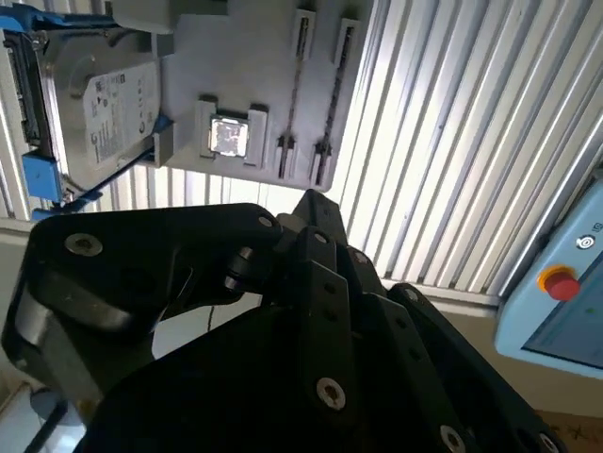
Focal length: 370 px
What does the square silver processor located at <229, 136> measure across? Answer in a sentence.
Answer: From the image, the width of the square silver processor located at <229, 136> is estimated at 3.4 cm.
What's the z-distance of the square silver processor located at <229, 136> from the camera? Answer in a sentence.
Answer: In camera coordinates, the square silver processor located at <229, 136> has a depth of 34.1 cm.
